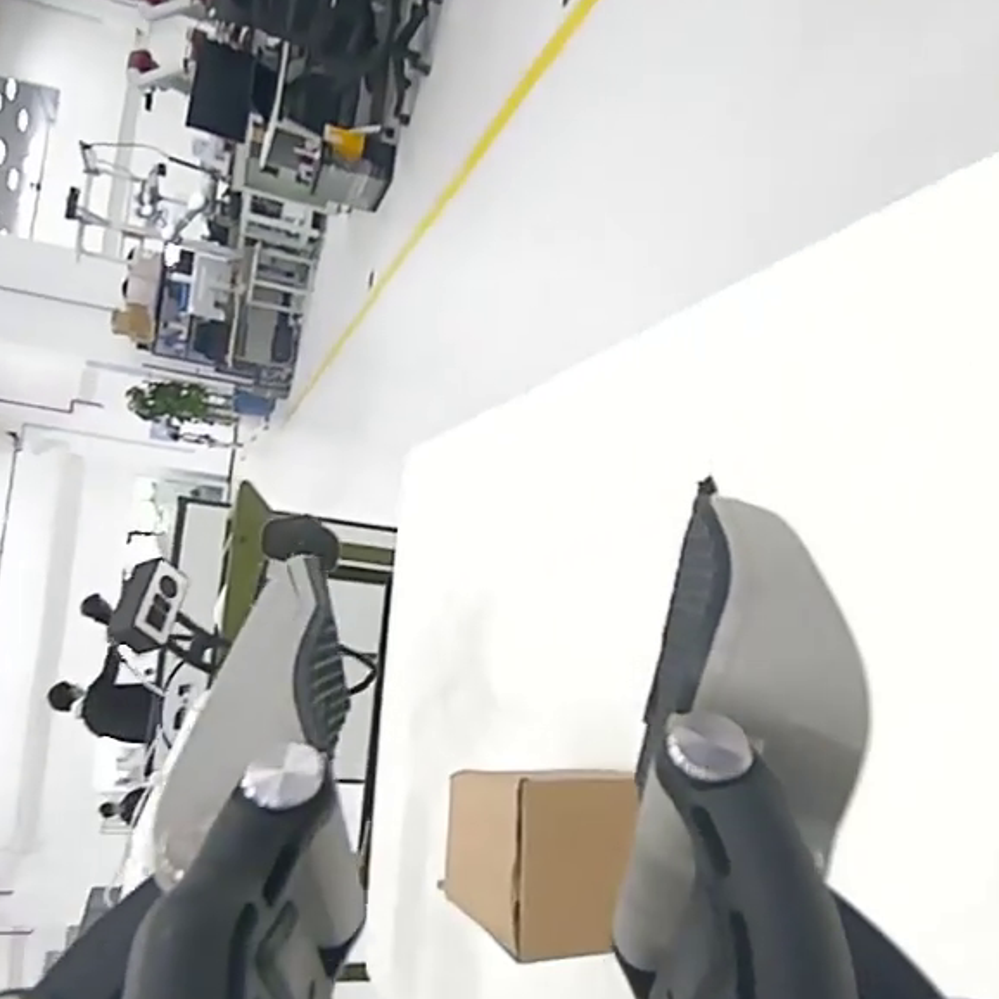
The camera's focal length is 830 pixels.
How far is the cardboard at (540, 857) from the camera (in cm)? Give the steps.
Real size ≈ 8.3 cm
Endpoints: (540, 771), (540, 960)
Size in the image = 960 - 771 = 189 px
Depth = focal length * real size / size in the image = 830 * 8.3 / 189 = 36.4 cm
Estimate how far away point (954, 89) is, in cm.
105.7
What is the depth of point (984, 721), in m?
0.253
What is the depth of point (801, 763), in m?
0.094
